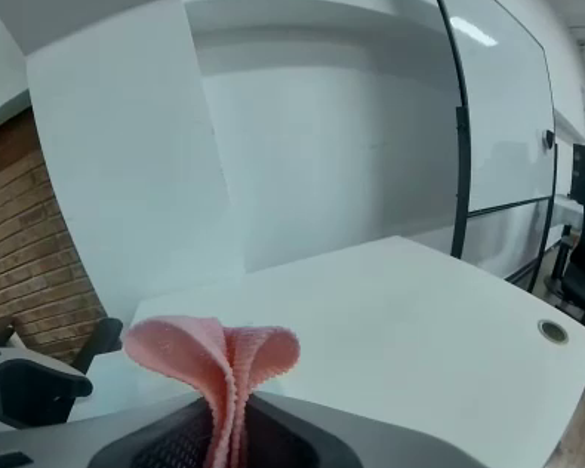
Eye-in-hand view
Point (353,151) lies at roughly 82.2 cm from the camera.
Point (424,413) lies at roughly 19.0 cm from the camera.
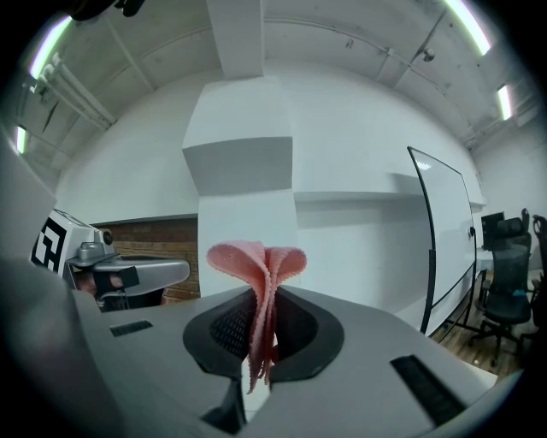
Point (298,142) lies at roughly 59.1 cm from the camera.
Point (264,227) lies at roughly 49.2 cm from the camera.
